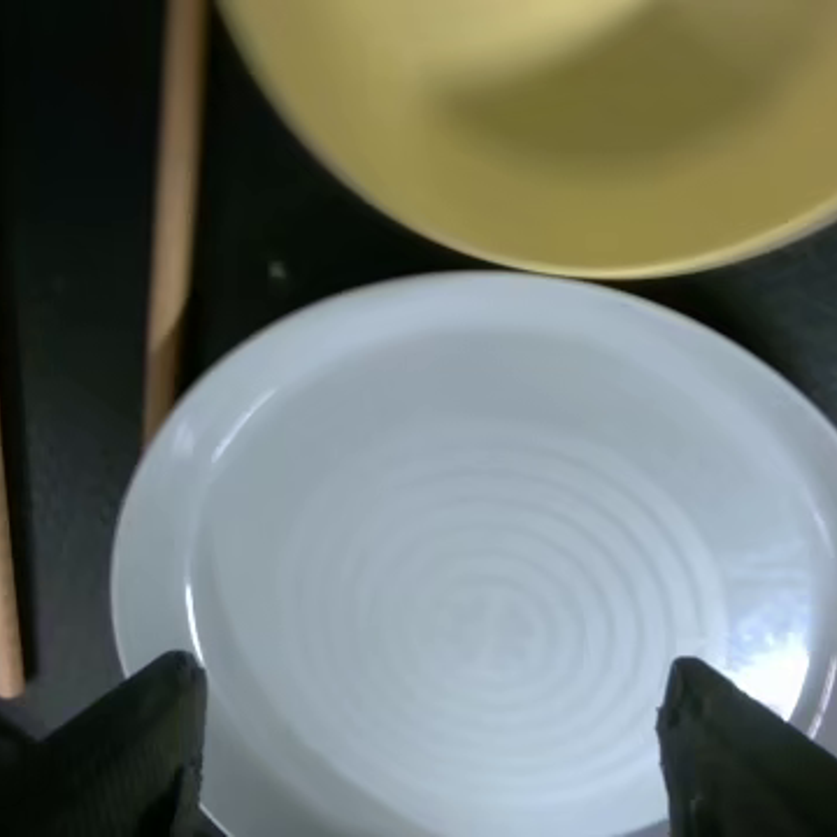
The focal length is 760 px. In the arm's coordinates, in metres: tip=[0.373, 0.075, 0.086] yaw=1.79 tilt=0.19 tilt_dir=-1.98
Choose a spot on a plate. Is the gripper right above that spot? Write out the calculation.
Plate: at (494, 496)
Spot straight below the gripper: (489, 450)
Gap right in the picture: about 0.002 m
Gap up in the picture: about -0.012 m
Picture right, in the arm's axes = (cos(yaw), sin(yaw)) = (cos(1.79), sin(1.79)) = (-0.217, 0.976)
Picture up, in the arm's axes = (-sin(yaw), cos(yaw)) = (-0.976, -0.217)
Move = gap right * picture right + gap up * picture up = 0.002 * (-0.217, 0.976) + (-0.012) * (-0.976, -0.217) = (0.011, 0.005) m
Goal = tip + move = (0.373, 0.075) + (0.011, 0.005) = (0.384, 0.080) m
Distance to move = sqrt(0.011^2 + 0.005^2) = 0.012 m
Lined up (within 0.02 m)? 0.012 < 0.02, so yes
